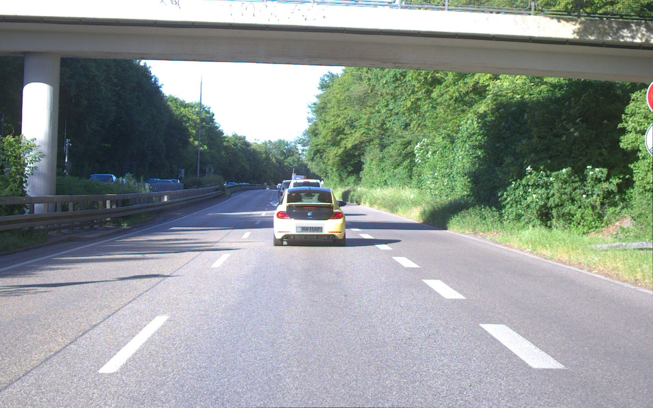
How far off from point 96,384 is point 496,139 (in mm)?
32954

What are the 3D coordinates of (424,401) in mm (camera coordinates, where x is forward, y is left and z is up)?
(8541, -737, -1464)

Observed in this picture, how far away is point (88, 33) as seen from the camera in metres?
32.5

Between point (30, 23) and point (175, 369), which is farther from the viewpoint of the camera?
point (30, 23)

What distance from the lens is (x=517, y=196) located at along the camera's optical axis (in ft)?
127

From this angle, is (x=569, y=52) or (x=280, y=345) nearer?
(x=280, y=345)

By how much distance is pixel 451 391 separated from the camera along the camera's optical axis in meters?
8.78

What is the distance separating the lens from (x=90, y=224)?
34.0 m

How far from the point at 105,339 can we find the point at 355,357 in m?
2.66

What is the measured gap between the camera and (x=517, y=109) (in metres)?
40.5

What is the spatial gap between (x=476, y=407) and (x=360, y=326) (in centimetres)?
457

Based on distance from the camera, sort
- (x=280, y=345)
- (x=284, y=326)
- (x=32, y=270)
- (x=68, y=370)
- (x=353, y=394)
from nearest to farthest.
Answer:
1. (x=353, y=394)
2. (x=68, y=370)
3. (x=280, y=345)
4. (x=284, y=326)
5. (x=32, y=270)

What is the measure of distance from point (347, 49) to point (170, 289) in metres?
16.9

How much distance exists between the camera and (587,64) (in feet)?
108

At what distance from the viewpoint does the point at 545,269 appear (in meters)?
22.0

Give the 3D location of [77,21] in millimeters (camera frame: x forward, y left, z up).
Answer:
(31149, 6591, 4743)

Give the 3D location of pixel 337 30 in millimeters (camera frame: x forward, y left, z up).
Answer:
(31182, -341, 4500)

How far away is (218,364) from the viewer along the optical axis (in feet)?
33.2

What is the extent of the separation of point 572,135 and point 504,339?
27.1 meters

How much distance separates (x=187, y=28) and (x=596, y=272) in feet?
47.5

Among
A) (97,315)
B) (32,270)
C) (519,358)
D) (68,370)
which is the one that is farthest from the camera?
(32,270)

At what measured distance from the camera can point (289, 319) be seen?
44.2 ft

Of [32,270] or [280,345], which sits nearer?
[280,345]
